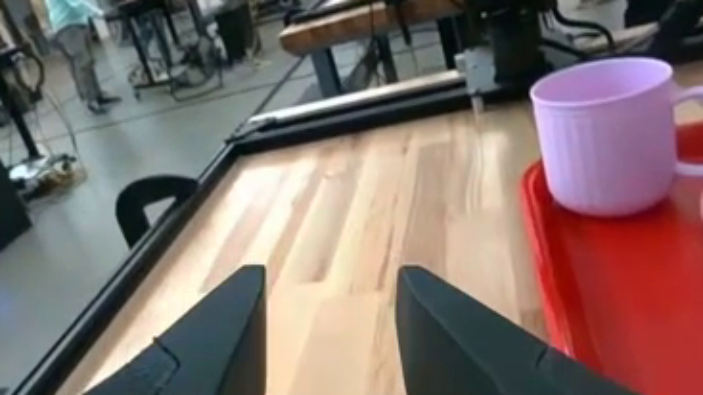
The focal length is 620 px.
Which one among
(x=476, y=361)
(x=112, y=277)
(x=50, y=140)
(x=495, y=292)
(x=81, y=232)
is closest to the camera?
(x=476, y=361)

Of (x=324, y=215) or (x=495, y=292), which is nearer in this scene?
(x=495, y=292)

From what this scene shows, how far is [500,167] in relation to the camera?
0.60m

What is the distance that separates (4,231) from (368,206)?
358.5 centimetres

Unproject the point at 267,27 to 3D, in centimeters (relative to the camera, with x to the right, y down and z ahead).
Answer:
(-85.7, -170.0, 615.1)

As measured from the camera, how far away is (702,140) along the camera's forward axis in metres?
0.53

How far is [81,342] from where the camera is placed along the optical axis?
482 mm

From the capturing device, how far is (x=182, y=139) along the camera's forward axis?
444.7 centimetres

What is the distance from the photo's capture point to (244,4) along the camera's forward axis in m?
5.79

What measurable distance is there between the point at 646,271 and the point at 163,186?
490 millimetres

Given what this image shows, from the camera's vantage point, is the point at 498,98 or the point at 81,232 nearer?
the point at 498,98

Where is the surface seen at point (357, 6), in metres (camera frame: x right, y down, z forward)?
(0.013, -0.600, 1.959)

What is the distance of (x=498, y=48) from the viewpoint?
2.377 feet

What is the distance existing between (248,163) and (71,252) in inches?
106.55

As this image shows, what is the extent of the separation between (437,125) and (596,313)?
0.40 metres

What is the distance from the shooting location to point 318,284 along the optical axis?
501 mm

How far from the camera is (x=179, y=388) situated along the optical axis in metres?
0.06

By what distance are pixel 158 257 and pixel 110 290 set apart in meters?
0.08

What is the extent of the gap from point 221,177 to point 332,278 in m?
0.33

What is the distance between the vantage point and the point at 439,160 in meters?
0.66

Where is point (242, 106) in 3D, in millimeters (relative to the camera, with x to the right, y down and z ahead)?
(-856, -706, 4750)

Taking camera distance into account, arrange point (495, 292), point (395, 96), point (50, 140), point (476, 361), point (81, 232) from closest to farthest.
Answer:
1. point (476, 361)
2. point (495, 292)
3. point (395, 96)
4. point (81, 232)
5. point (50, 140)
